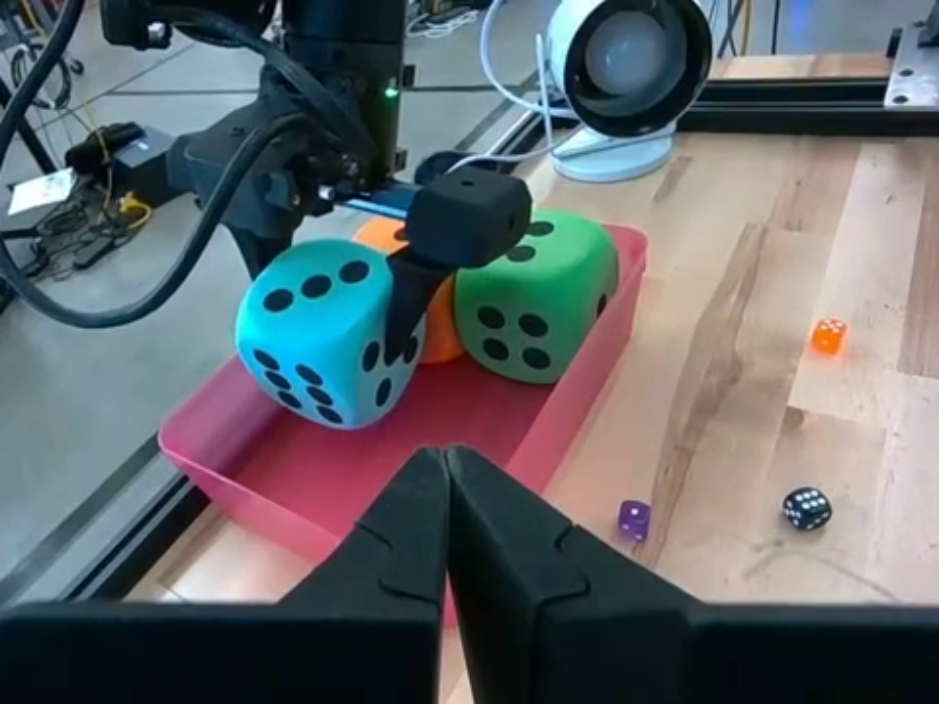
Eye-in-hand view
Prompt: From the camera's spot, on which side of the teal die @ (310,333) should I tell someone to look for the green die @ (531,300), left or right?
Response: Right

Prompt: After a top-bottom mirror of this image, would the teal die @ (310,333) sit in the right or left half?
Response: Left

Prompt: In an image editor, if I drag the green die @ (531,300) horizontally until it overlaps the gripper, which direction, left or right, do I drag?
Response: Left

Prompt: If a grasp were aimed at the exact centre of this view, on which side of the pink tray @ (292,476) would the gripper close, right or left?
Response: Right

